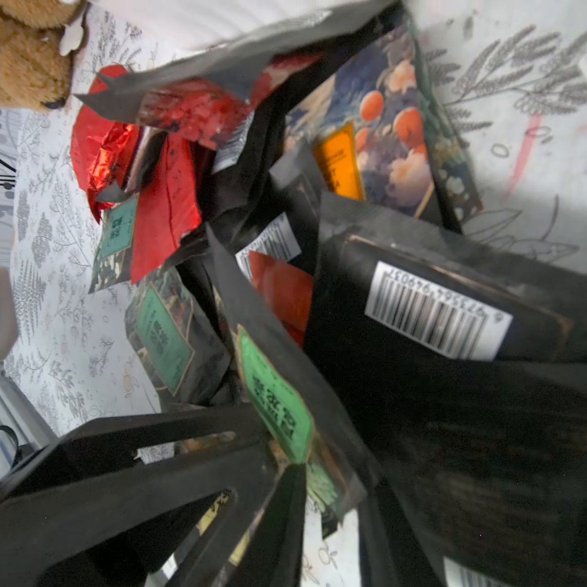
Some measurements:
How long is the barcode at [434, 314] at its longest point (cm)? 3.8
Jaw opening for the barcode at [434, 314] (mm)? 16
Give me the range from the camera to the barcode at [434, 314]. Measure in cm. 9.1
